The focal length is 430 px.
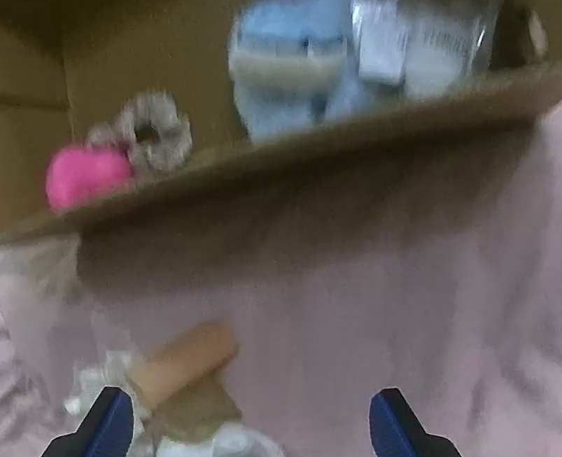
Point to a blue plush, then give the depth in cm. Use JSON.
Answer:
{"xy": [293, 59], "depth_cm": 13.7}

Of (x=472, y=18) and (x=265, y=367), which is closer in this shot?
(x=472, y=18)

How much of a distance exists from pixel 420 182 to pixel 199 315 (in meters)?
0.119

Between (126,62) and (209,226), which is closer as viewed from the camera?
(209,226)

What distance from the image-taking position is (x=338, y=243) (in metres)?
0.181

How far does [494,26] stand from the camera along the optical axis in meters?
0.134

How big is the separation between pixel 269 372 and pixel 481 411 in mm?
90

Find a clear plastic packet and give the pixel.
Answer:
(425, 38)

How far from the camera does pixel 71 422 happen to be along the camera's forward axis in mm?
222

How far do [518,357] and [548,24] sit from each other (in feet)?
0.368

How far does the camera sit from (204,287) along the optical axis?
20.7 centimetres

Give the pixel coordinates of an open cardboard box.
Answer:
(327, 136)

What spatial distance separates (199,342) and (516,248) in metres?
0.138

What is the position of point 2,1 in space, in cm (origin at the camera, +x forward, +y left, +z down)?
(22.2, 18.5, -16.6)

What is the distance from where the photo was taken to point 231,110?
22.6cm

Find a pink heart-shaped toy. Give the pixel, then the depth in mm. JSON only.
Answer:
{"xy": [87, 174], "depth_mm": 223}

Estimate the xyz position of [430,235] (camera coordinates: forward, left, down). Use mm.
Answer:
(162, -58, 2)

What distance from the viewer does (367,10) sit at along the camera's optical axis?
0.164 metres

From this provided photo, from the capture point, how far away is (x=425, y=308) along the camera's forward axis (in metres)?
0.155

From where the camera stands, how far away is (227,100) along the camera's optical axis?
22.7 centimetres

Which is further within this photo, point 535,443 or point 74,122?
point 74,122

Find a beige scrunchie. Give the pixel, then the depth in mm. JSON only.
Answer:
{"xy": [153, 129], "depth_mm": 236}

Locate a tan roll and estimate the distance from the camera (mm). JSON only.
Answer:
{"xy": [187, 360], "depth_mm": 176}
